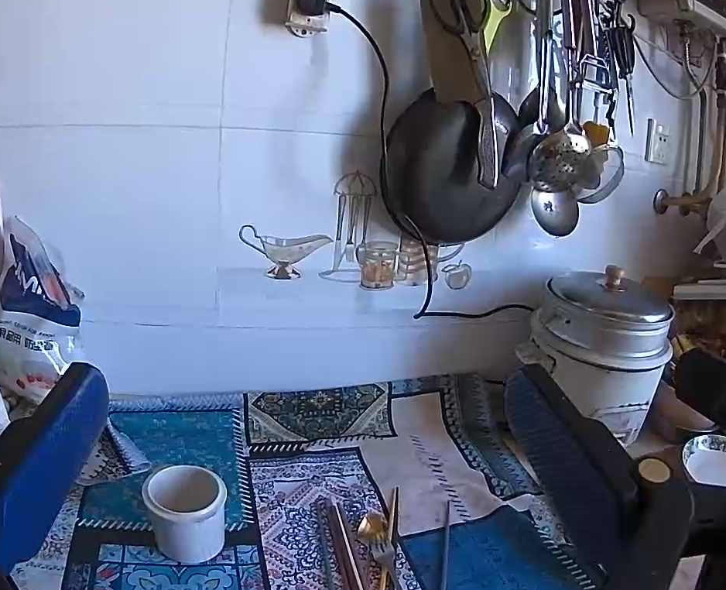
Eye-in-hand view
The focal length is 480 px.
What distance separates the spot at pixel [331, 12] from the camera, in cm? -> 57.6
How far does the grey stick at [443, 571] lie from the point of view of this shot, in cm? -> 50.5
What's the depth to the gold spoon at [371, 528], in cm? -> 56.3
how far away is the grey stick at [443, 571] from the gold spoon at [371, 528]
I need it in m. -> 0.111
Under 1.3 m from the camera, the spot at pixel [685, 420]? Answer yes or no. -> yes
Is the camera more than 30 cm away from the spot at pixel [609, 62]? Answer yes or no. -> yes
